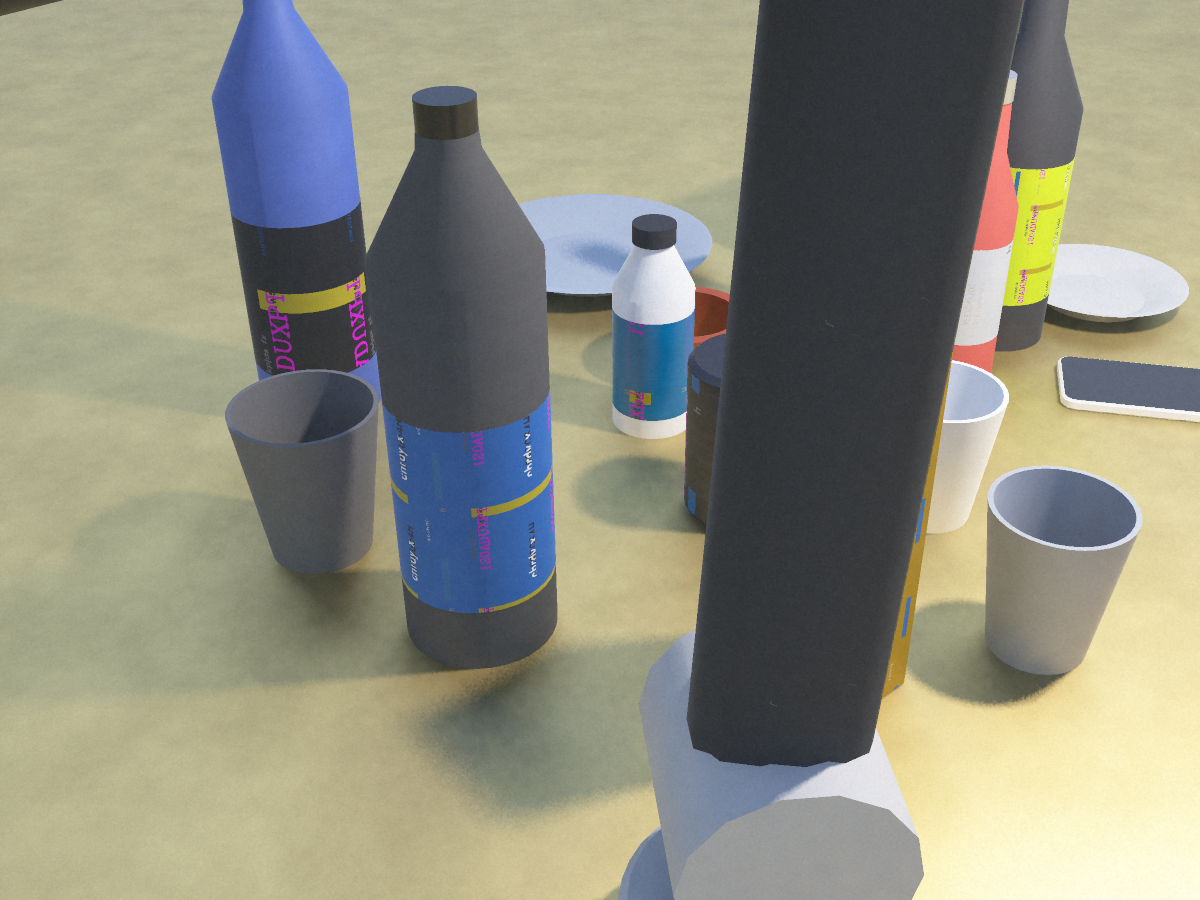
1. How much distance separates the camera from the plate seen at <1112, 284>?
45.2 inches.
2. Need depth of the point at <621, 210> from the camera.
49.8 inches.
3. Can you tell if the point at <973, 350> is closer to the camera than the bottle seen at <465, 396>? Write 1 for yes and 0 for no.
0
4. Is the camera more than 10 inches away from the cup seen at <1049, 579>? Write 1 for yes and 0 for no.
1
